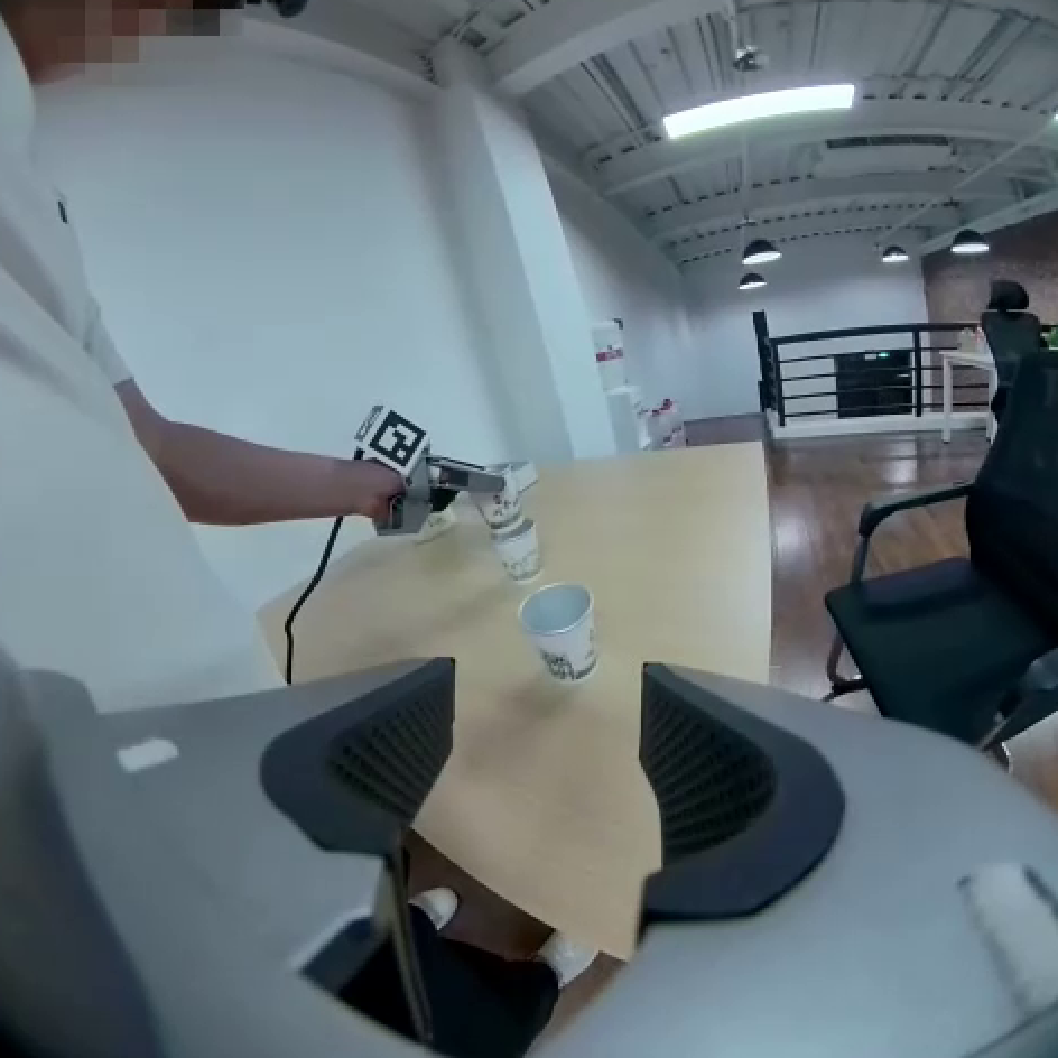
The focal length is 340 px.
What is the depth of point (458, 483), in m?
0.418
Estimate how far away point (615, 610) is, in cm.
41.5
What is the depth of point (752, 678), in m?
0.266
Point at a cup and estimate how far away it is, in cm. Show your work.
Pixel: (557, 617)
Edges: (554, 586), (562, 682)
Size in pixels = √((562 − 554)² + (682 − 586)²) = 96 px
Real size ≈ 10.0 cm
Distance from the camera = focal length × real size ÷ size in pixels = 340 × 10.0 ÷ 96 = 35.4 cm
